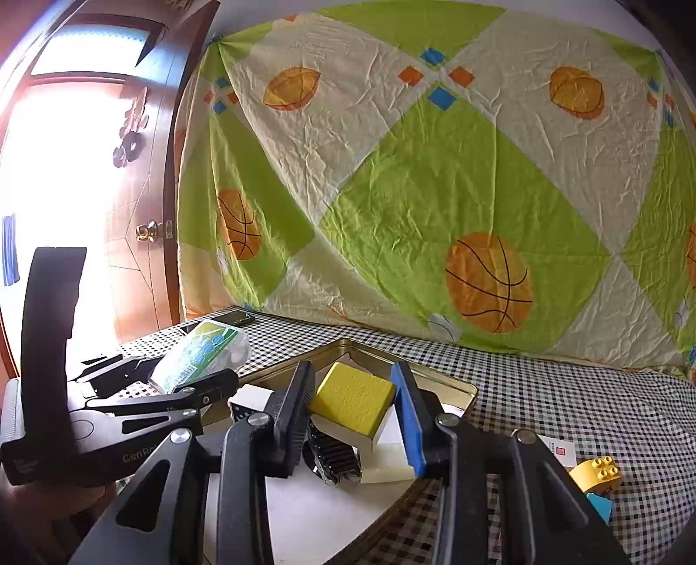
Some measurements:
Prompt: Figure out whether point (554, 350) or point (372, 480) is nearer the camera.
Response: point (372, 480)

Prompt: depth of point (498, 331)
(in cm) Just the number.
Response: 38.9

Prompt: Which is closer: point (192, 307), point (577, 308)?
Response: point (577, 308)

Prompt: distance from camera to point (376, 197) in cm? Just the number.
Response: 41.4

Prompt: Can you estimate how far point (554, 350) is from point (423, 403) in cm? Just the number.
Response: 43.0

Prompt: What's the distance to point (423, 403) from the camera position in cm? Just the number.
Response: 8.3

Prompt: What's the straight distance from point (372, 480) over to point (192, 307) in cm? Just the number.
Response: 65.6

